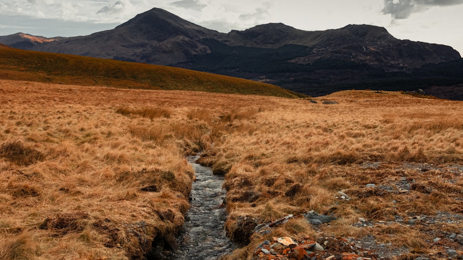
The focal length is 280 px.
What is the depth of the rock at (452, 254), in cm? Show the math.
Opposite edges: (445, 251), (458, 255)
Physical size ~ 26.2 cm
Size in the image = sqrt((458 - 445)**2 + (255 - 251)**2) = 14 px
Depth = focal length * physical size / size in the image = 280 * 26.2 / 14 = 524.0 cm
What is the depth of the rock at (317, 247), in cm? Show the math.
Opposite edges: (310, 248), (323, 248)
Physical size ~ 29.9 cm
Size in the image = 323 - 310 = 13 px
Depth = focal length * physical size / size in the image = 280 * 29.9 / 13 = 644.0 cm
